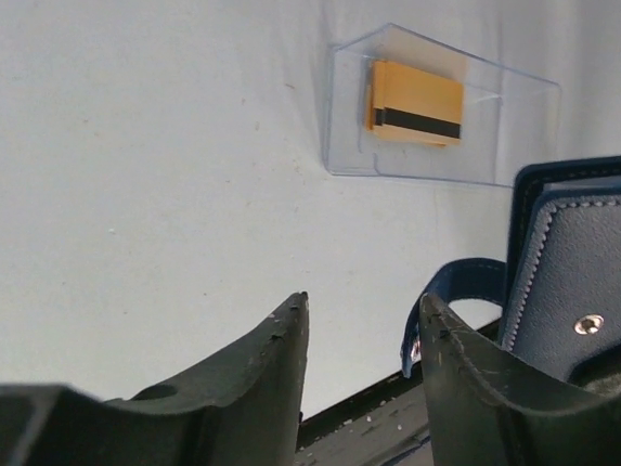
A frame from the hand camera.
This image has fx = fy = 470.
what's the real distance the point at 37,8 to the point at 10,116
Approximately 56 mm
From this vantage point, how far off is the point at 173,37?
Approximately 285 mm
Next: the point at 10,116 or the point at 440,435, which is closer to the camera?
The point at 440,435
Compare the depth of the point at 336,166 and the point at 37,8; which is closer to the camera?
The point at 37,8
Compare the depth of the point at 76,371 and the point at 600,342; which is closer to the camera?
The point at 600,342
